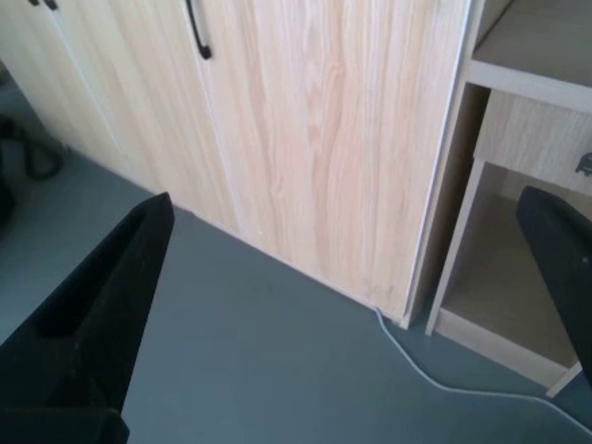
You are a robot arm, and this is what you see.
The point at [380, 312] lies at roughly 1058 mm from the camera.
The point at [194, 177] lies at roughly 1031 mm from the camera.
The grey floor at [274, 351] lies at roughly 1024 mm from the camera.
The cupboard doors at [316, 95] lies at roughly 659 mm from the camera.
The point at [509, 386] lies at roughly 957 mm from the camera.
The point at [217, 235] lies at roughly 1237 mm from the camera.
